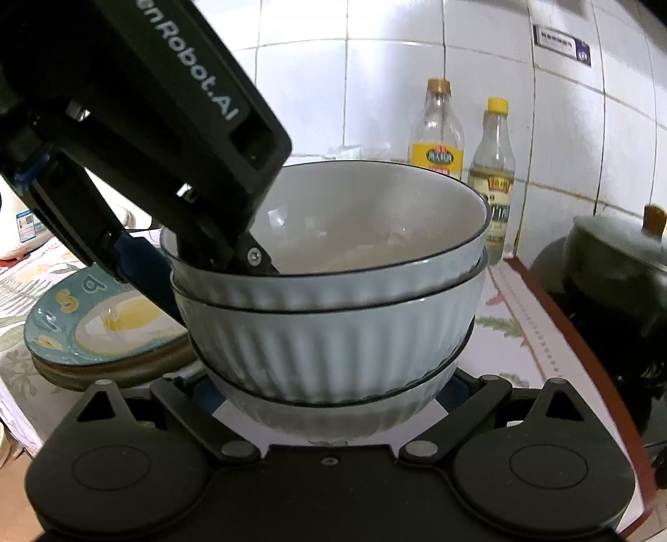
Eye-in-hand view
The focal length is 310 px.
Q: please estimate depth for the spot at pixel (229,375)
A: It's about 8.3 centimeters away.
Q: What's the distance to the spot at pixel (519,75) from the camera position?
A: It's roughly 33.3 centimeters from the lens.
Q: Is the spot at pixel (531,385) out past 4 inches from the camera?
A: Yes
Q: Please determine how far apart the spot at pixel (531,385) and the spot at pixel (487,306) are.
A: The distance is about 12.7 centimeters.
